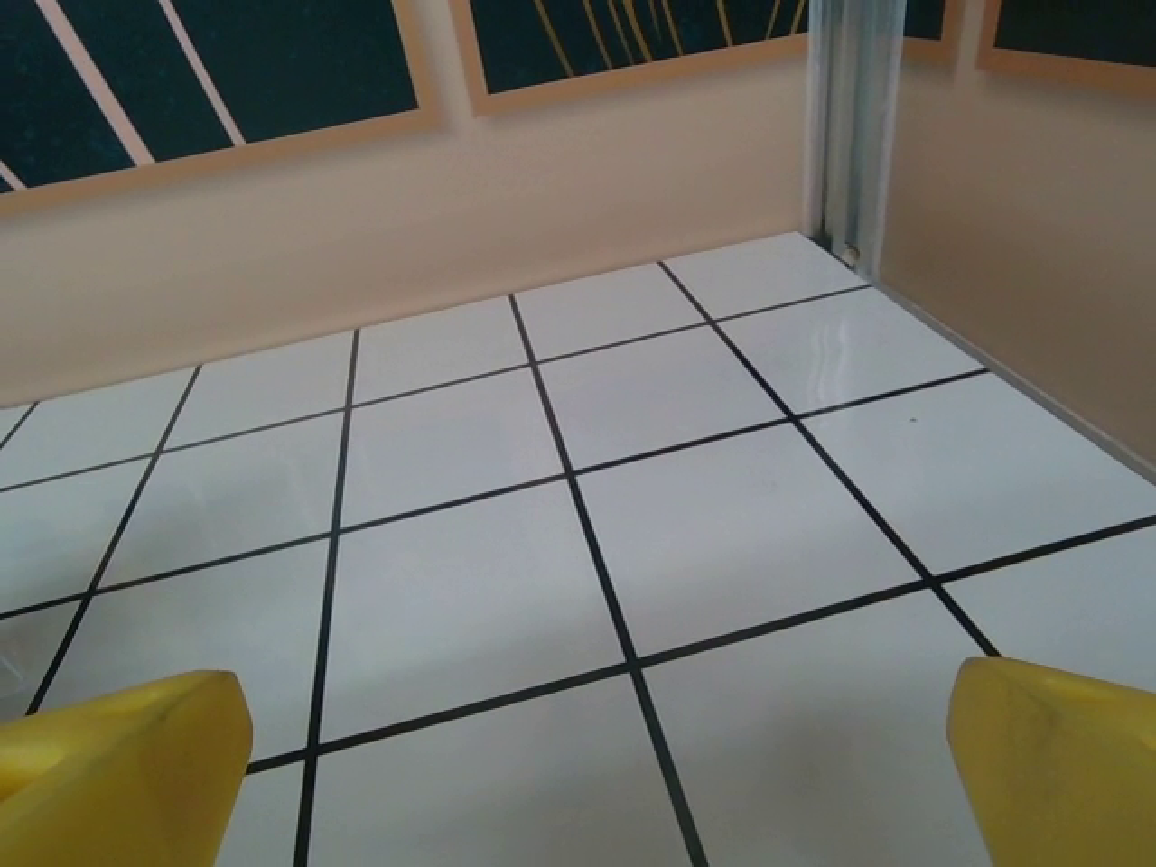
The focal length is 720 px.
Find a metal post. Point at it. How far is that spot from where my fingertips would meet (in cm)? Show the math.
Where the fingertips would meet: pixel (593, 704), depth ≈ 9.3 cm
Metal post: pixel (849, 109), depth ≈ 45.7 cm
Ahead = object depth - fingertip depth = 45.7 - 9.3 = 36.4 cm
Right of the fingertips ≈ 17.4 cm
Down from the fingertips ≈ -24.9 cm
Distance = sqrt(ahead^2 + right^2 + down^2) = sqrt(36.4^2 + 17.4^2 + (-24.9)^2) = 47.4 cm
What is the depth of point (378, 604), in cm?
25.8
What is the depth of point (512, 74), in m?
0.43
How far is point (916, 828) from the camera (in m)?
0.17
